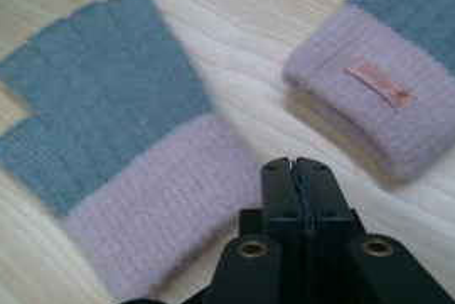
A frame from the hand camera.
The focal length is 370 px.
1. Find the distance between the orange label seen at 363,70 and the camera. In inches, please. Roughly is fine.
7
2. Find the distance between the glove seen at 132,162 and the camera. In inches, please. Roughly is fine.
7
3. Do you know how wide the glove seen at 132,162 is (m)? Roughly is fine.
0.09
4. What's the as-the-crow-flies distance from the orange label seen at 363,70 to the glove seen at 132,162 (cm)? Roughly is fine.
12
